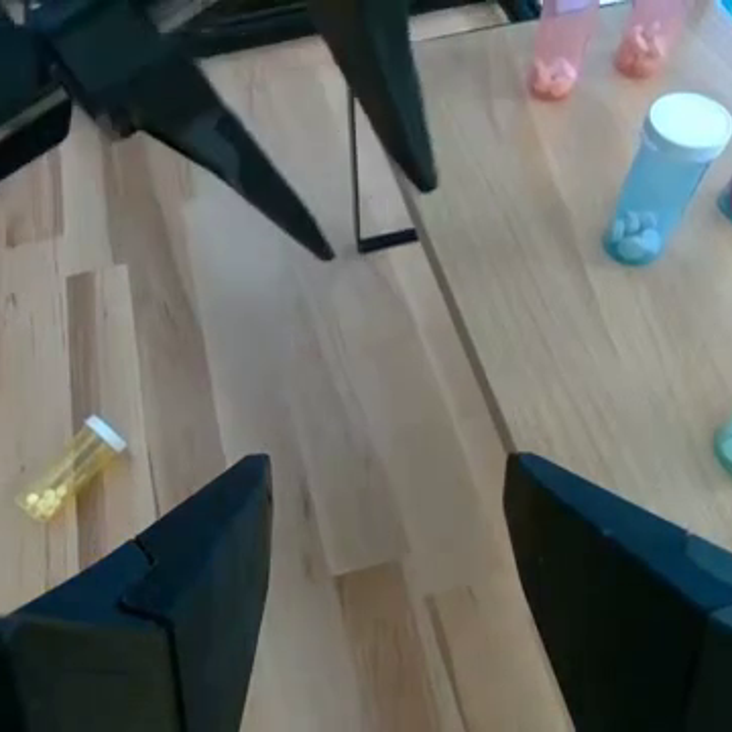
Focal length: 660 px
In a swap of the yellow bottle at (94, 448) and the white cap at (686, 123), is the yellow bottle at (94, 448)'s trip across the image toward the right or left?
Right.
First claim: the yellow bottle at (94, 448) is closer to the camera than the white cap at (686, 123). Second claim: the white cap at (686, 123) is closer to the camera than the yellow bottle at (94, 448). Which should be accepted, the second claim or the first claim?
The second claim.
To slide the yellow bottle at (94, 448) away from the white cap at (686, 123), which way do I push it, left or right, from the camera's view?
Left.
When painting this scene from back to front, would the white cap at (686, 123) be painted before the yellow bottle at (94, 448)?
No.
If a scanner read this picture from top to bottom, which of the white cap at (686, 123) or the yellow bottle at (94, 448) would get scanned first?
The white cap.
